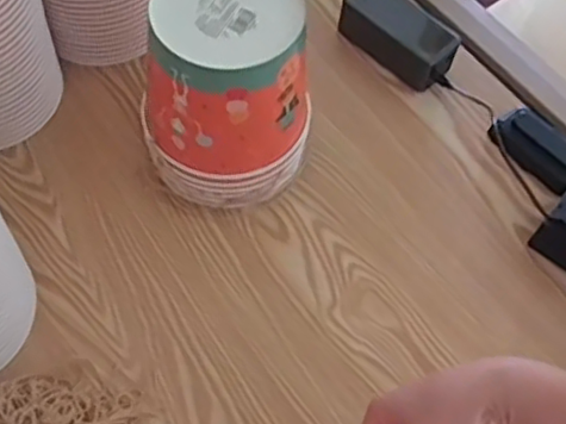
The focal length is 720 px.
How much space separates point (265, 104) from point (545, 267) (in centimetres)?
32.6

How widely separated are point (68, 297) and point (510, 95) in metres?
0.52

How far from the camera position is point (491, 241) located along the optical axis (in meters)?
0.74

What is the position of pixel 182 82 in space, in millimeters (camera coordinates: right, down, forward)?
(-83, -106, 598)

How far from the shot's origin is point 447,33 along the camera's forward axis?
31.16 inches

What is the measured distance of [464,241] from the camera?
736mm

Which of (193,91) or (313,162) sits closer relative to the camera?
(193,91)

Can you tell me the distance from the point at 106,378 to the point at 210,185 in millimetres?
207

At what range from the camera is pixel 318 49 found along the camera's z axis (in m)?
0.84

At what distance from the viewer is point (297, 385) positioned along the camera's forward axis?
25.25 inches

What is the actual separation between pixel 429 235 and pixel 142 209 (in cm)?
28.9

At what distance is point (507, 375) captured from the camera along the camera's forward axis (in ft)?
1.48

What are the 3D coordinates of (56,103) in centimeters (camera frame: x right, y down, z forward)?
(-24.6, -11.8, 77.6)

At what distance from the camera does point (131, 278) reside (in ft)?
2.23

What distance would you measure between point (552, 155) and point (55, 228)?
1.665ft

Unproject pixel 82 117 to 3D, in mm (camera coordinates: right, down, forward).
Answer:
(-217, -102, 774)

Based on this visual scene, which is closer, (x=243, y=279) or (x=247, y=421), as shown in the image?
(x=247, y=421)

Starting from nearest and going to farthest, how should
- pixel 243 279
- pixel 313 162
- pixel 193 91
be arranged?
1. pixel 193 91
2. pixel 243 279
3. pixel 313 162

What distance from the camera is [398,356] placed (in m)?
0.66

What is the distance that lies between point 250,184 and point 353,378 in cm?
20.8

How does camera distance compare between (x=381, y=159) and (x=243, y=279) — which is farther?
(x=381, y=159)

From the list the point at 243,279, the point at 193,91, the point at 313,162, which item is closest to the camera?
the point at 193,91

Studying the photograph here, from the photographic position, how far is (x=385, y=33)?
810 mm
